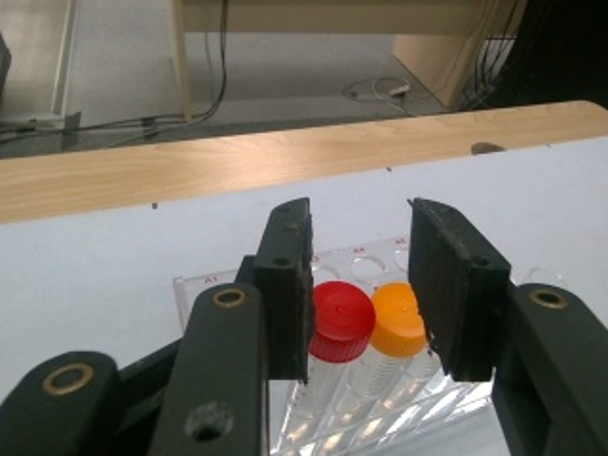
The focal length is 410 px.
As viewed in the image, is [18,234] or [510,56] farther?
[510,56]

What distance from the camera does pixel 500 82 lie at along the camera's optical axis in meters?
1.390

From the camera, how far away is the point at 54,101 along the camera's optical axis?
1.582 meters

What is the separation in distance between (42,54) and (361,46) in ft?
5.060

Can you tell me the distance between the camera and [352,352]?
0.317ft

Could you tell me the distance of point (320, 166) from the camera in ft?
1.296

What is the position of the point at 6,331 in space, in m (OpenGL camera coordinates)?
(-0.163, -0.057, -0.231)

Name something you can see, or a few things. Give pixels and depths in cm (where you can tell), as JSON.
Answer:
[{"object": "red-capped tube", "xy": [341, 320], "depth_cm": 9.6}, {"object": "orange-capped tube", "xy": [398, 318], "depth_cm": 10.9}, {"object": "clear rack", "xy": [202, 282]}]

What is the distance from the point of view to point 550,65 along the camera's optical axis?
1255 millimetres

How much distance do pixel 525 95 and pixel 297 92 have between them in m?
0.922

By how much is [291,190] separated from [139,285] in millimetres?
137

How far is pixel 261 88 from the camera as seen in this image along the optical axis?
181.6 cm

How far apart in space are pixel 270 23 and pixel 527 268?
1.304 metres

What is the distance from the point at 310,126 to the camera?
1649 mm

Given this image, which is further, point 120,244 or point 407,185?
point 407,185

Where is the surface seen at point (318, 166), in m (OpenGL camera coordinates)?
(0.014, 0.059, -0.395)

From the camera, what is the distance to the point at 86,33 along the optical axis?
6.592 feet

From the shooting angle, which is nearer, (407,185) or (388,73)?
(407,185)
